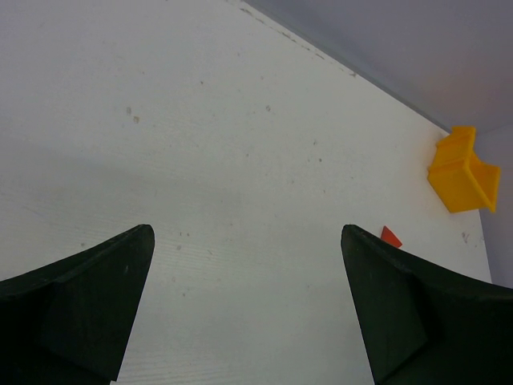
- how far to the red block located at (390, 236) from the fingertips
[inches]
- approx. 16.4 in
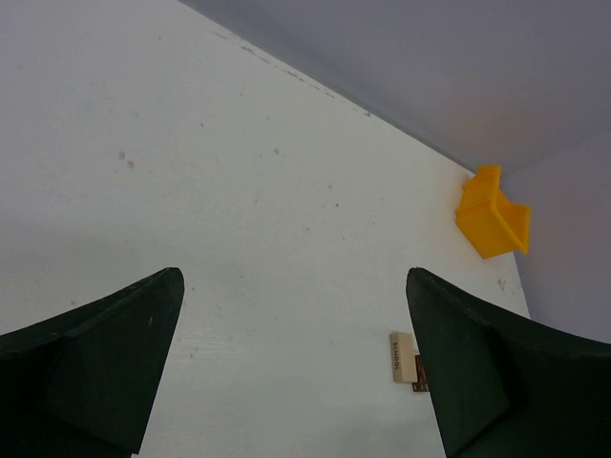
- how far to the tan block located at (401, 359) from the fingertips
[inches]
- approx. 14.3 in
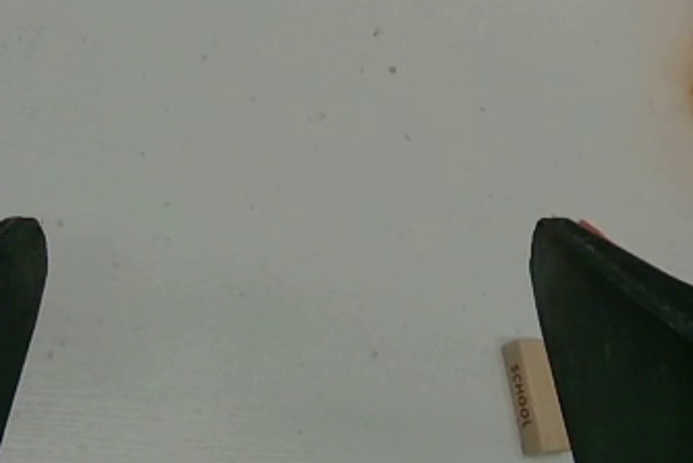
- how far to the tan block located at (534, 395) from the fingertips
[inches]
- approx. 13.0 in
